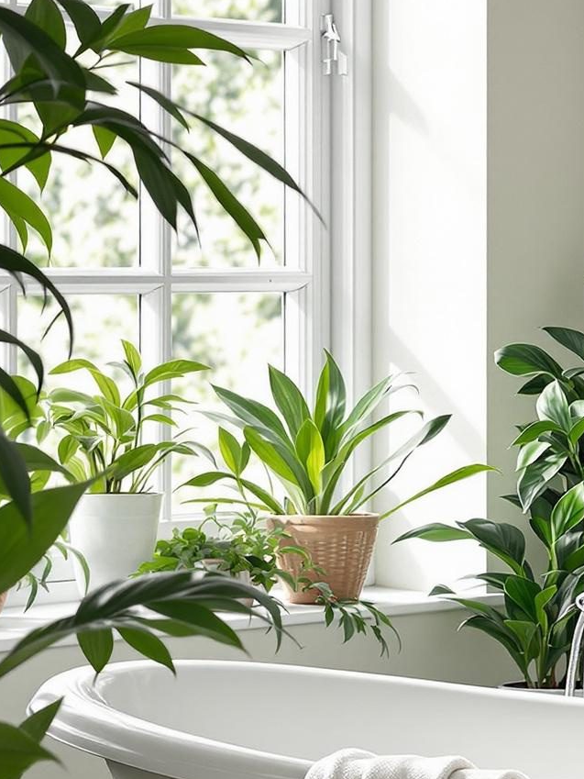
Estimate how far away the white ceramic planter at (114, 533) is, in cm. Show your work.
Opposite edges: (105, 493), (105, 585)
True size ~ 13.2 cm
Apparent size = 585 - 493 = 92 px
Focal length ~ 2630 px
Depth = focal length * true size / apparent size = 2630 * 13.2 / 92 = 377.3 cm
